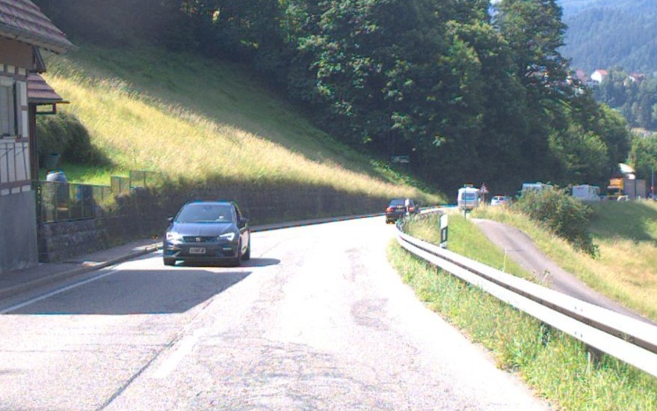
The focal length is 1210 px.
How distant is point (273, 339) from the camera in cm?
1338

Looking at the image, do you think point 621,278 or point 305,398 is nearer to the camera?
point 305,398

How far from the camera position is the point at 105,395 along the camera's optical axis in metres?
9.32

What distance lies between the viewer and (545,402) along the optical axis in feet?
31.4

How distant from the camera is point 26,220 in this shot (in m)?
24.2

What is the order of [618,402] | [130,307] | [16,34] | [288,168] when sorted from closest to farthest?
[618,402] < [130,307] < [16,34] < [288,168]

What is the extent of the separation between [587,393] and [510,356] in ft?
8.04

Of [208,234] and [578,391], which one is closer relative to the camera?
[578,391]

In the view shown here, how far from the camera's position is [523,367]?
37.3 ft

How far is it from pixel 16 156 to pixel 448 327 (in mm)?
11615

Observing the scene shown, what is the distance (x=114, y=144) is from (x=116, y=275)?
25.7m

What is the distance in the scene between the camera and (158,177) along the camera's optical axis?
46.3 m

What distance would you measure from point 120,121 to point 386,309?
138 feet

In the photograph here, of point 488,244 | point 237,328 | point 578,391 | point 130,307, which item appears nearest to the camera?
point 578,391

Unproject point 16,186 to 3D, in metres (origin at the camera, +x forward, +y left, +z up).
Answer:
(23.49, 6.11, 0.35)

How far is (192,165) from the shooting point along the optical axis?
51834 mm

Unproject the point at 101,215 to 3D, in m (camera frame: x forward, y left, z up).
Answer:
(34.74, 6.55, -0.28)

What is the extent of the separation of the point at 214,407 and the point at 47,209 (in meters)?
18.9

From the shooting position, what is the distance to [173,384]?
10053 mm

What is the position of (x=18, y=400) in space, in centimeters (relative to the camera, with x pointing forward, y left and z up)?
(908, 234, -139)

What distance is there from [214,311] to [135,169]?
101 ft

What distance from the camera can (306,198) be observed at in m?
75.7

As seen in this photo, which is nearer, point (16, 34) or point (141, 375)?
point (141, 375)
